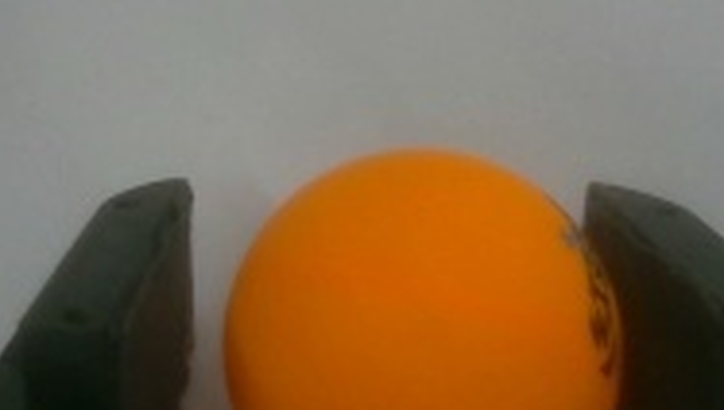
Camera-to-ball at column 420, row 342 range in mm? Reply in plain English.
Roughly 77 mm from the viewpoint.

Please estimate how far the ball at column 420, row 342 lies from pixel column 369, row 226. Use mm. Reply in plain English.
Close to 12 mm.

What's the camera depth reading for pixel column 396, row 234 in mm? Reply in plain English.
80 mm.

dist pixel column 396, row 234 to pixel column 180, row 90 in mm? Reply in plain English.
The distance is about 63 mm.

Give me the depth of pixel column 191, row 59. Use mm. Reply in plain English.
133 mm.

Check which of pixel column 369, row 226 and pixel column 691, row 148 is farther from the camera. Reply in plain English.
I'd go with pixel column 691, row 148.

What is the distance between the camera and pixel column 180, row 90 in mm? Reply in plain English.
That's 130 mm.

